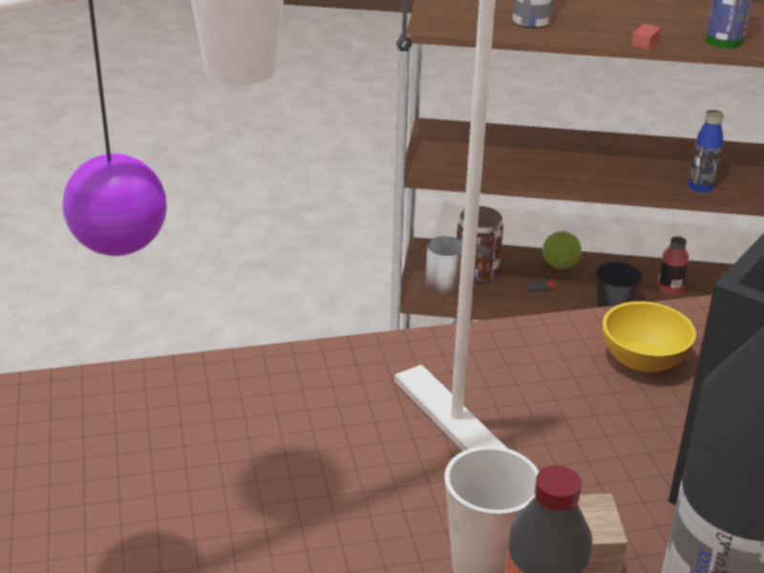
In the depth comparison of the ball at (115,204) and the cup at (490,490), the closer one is the ball.
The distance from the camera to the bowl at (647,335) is 119.4 centimeters.
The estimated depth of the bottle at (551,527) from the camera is 79.7 centimeters.
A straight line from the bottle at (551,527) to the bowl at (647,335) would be 44.0 centimeters long.
